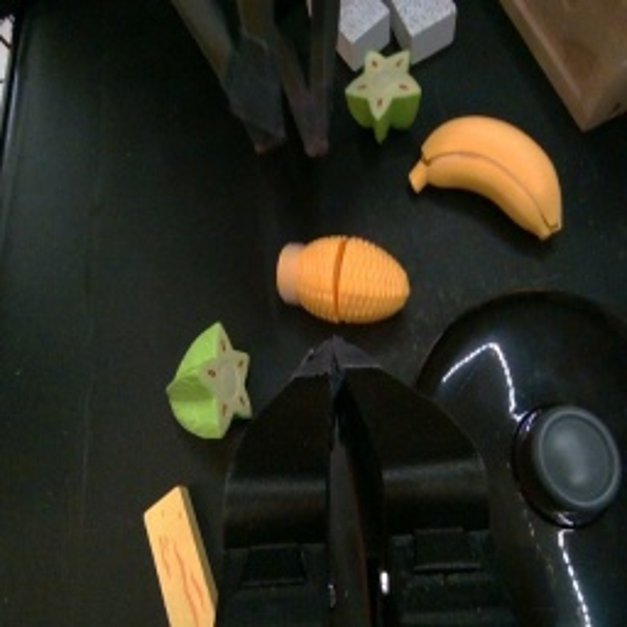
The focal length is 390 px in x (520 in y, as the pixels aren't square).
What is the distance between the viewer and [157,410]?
0.250m

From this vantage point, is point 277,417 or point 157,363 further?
point 157,363

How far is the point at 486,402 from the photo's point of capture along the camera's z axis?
153 mm

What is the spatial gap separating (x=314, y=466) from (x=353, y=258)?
0.499 feet

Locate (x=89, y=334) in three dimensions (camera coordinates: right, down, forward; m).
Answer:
(-0.167, 0.013, 0.281)

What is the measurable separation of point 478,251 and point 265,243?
0.141 meters

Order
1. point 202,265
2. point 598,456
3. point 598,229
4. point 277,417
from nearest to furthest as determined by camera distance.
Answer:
1. point 277,417
2. point 598,456
3. point 598,229
4. point 202,265

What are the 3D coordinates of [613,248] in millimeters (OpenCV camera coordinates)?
(173, -27, 221)

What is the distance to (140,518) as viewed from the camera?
23.0 cm

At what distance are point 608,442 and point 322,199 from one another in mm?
199

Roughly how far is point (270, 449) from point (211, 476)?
166 millimetres

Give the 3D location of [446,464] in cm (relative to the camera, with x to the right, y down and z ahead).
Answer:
(2.6, 2.3, 7.7)

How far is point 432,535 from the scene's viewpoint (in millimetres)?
72

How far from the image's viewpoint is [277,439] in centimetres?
8.3

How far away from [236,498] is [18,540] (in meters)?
0.258

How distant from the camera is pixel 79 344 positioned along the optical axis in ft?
0.919

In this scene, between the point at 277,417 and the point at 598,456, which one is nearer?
the point at 277,417

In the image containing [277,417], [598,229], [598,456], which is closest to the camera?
[277,417]

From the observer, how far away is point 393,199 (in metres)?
0.262

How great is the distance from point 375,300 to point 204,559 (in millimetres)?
144

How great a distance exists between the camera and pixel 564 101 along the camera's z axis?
258mm

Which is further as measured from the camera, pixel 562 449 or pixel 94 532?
pixel 94 532

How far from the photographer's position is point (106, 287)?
291 millimetres
